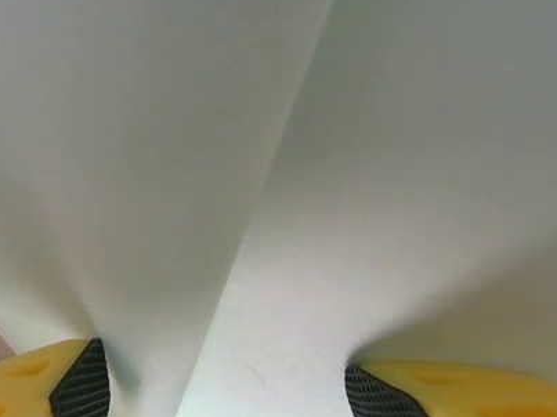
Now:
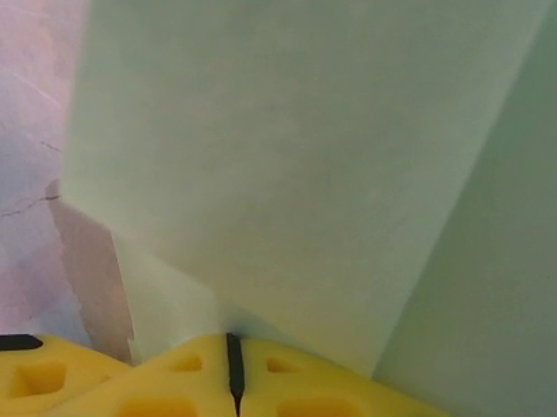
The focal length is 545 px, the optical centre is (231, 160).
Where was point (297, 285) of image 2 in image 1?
[125, 302]
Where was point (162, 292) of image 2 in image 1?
out of view
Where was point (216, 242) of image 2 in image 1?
[32, 281]
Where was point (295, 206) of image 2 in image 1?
[98, 240]
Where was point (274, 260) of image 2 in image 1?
[95, 287]
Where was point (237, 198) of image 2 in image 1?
[38, 241]
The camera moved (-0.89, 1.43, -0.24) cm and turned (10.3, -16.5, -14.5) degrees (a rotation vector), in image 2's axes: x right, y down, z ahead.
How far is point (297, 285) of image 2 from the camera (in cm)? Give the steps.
Match in image 1: (125, 302)
Lens distortion: small
Without the rotation = (125, 302) rotated by (-10.3, 16.5, 14.5) degrees = (234, 395)
Shift in y = 395 − 285 = 110 px
Pixels from centre = 395 − 160 = 235 px
Depth = (focal length × move down − pixels from centre × move ahead) / shift = (545 × 1.43 − 235 × (-0.24)) / 110 = (779.35 − (-56.4)) / 110 = 835.75 / 110 = 7.6 cm
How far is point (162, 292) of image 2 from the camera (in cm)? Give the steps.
Match in image 1: out of view, so can't triangulate
Estimated depth ≈ 9.8 cm
